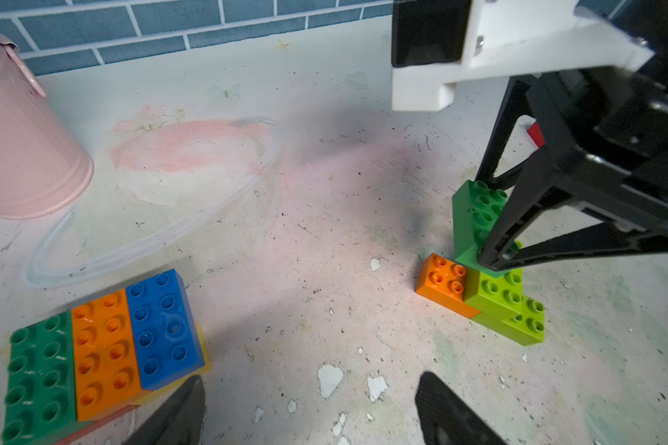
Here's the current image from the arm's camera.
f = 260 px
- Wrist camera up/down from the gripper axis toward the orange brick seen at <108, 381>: down
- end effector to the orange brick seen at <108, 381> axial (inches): 1.4
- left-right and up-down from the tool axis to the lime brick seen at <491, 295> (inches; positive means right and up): [5.3, -1.6]
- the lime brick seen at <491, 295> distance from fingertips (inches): 6.5
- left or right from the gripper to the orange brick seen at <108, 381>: left
